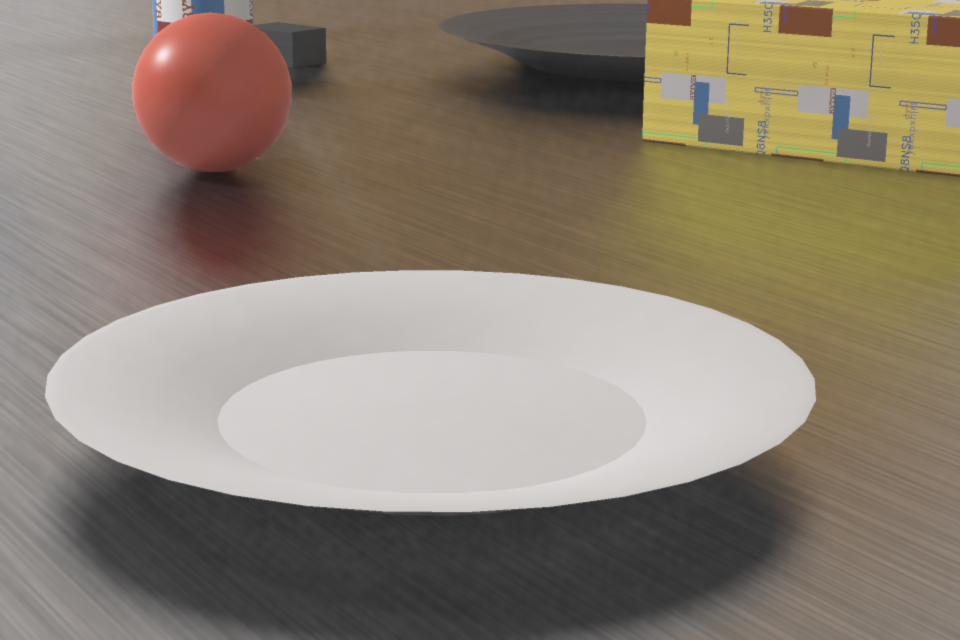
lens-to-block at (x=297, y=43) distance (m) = 1.051
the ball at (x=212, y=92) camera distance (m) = 0.724
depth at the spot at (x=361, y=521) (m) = 0.399
